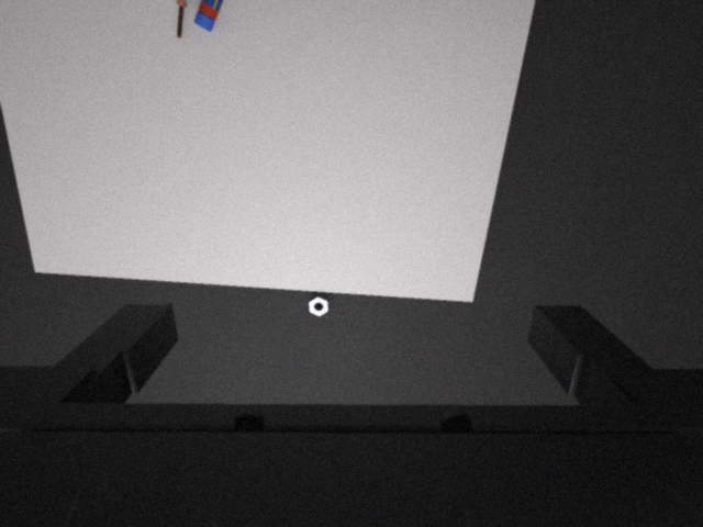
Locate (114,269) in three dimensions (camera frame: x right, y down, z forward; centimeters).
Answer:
(-21.9, 0.6, 36.8)

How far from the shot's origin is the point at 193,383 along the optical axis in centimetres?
41.5

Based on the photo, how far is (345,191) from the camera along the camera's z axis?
34.8 cm

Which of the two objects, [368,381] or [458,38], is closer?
[458,38]

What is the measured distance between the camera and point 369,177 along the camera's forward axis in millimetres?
344

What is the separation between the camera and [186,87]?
31.7cm

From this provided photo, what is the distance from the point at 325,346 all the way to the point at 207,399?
0.14m

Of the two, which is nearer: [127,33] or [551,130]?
[127,33]

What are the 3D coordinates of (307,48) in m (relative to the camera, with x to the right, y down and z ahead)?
(-0.035, -0.167, 0.309)

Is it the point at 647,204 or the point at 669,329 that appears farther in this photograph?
the point at 669,329

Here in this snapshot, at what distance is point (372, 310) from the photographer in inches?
15.36

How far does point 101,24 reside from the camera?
0.30 m

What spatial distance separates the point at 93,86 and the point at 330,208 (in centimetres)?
20.9

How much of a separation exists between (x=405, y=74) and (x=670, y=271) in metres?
0.31

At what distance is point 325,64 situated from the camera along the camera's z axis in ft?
1.03

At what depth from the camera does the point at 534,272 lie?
38.0cm

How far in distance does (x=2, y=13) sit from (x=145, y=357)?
1.164ft
